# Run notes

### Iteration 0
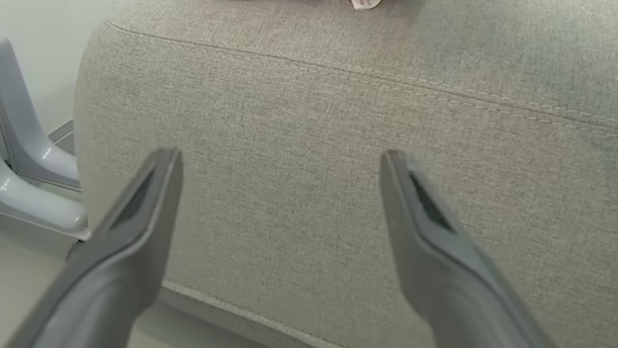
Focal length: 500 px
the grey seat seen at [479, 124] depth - 0.27 m
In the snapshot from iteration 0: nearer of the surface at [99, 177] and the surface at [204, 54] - the surface at [204, 54]

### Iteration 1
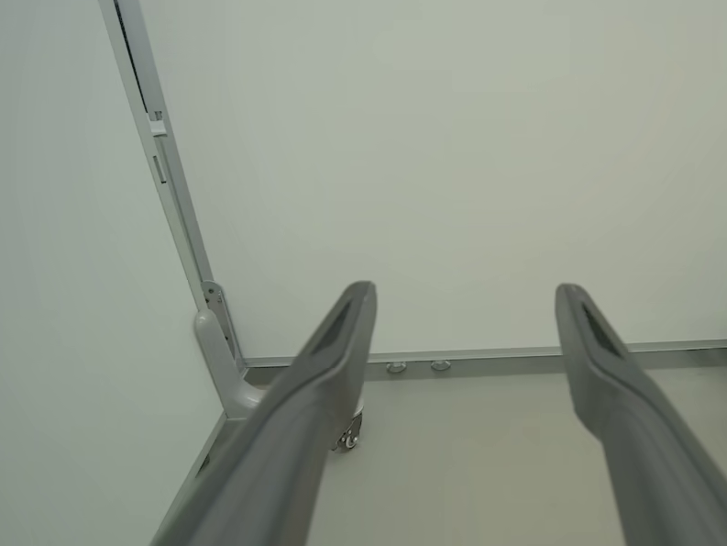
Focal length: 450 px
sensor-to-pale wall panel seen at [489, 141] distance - 0.60 m

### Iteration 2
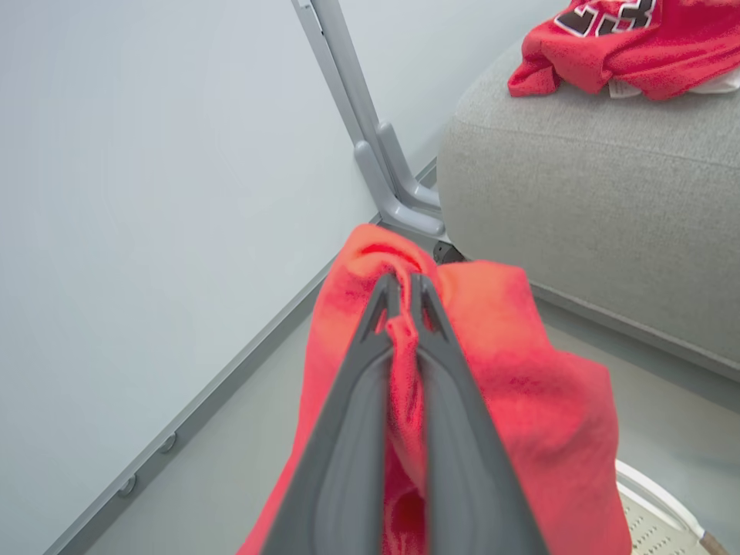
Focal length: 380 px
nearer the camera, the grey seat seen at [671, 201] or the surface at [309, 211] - the grey seat seen at [671, 201]
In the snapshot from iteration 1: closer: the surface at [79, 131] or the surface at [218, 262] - the surface at [79, 131]
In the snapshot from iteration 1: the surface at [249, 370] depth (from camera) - 0.83 m
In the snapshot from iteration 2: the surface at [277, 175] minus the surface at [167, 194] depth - 0.10 m
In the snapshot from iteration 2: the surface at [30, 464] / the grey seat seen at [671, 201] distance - 0.77 m
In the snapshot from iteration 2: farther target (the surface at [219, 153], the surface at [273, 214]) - the surface at [273, 214]
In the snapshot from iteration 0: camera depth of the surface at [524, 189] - 0.26 m
